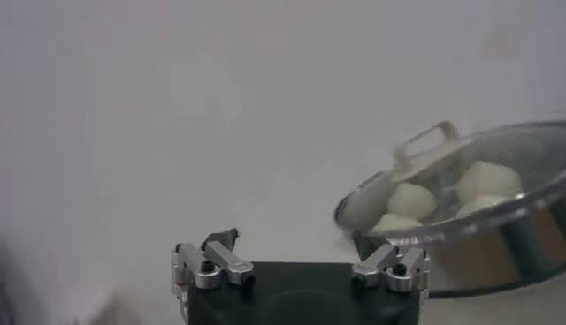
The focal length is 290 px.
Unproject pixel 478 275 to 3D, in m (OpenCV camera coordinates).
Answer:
(0.175, 0.097, 0.258)

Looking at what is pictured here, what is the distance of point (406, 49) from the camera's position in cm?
47.7

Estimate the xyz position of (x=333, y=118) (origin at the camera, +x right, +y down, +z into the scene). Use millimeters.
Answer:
(85, -81, 487)

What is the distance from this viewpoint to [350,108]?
1.592 feet

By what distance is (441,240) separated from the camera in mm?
263

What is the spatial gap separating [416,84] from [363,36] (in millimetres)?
118

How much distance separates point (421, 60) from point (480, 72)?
0.100m

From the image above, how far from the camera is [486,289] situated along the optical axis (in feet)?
0.849

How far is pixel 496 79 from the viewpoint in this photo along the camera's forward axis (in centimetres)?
47.6

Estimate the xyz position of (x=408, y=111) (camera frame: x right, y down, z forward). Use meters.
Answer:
(0.207, -0.092, 0.482)

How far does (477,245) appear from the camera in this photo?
0.256 meters

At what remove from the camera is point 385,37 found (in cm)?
47.7

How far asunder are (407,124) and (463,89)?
0.108 metres

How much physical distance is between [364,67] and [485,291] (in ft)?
1.172

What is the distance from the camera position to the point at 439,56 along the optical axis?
47.6 centimetres

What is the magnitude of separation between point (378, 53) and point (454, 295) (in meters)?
0.372

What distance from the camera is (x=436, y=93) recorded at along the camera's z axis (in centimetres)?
47.9
